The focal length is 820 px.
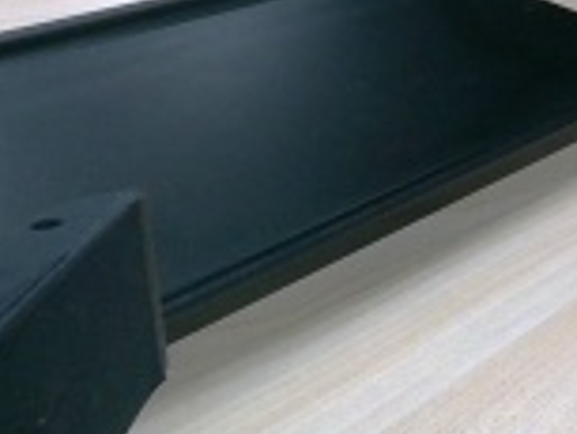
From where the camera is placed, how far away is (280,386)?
215 mm

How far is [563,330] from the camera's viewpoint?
0.221m

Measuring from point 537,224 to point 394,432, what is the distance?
98 mm

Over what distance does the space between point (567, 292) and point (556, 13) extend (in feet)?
0.660

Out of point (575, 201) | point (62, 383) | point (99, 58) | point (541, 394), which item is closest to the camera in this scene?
point (62, 383)

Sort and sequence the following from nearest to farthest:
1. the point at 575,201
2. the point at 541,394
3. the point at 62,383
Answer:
1. the point at 62,383
2. the point at 541,394
3. the point at 575,201

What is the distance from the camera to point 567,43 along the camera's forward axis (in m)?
0.353

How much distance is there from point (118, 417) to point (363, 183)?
0.191 meters

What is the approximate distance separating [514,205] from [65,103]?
0.569 feet

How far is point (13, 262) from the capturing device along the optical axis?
82 millimetres

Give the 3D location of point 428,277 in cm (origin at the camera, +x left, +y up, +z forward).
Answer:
(-4.2, -1.8, 24.5)

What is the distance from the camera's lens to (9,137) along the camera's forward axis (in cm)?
31.3

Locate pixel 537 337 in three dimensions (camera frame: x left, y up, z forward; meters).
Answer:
(-0.068, -0.034, 0.220)

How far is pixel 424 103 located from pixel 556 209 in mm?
73

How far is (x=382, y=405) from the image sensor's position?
0.206 m

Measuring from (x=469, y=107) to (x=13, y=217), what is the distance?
0.526ft

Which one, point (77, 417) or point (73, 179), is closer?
point (77, 417)

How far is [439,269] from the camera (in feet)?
0.813

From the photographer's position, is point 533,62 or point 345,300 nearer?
point 345,300

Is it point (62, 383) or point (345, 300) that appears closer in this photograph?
point (62, 383)

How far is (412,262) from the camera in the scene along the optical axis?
251 mm

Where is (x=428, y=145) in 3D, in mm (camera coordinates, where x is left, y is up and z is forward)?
(-50, 26, 291)

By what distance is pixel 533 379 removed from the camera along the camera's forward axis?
208mm
